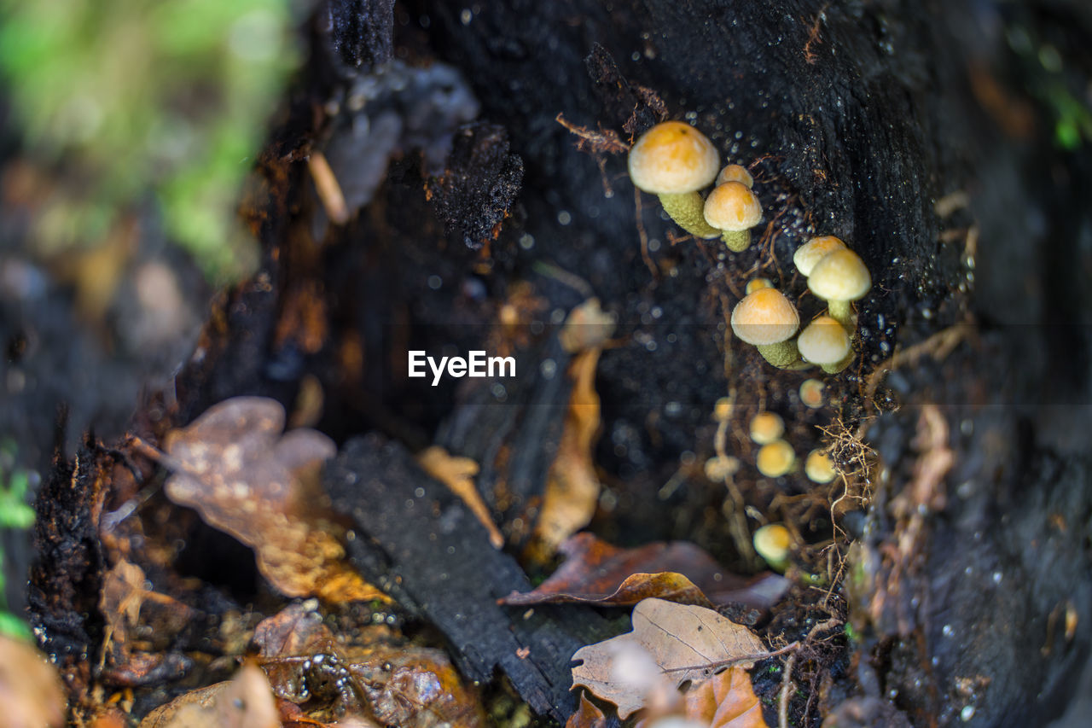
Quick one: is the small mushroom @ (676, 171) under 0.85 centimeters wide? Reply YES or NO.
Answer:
NO
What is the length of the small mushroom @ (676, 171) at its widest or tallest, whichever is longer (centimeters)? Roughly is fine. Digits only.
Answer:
3
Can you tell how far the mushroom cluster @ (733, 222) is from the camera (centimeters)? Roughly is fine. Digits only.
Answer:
17
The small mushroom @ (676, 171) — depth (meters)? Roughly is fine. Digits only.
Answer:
0.17
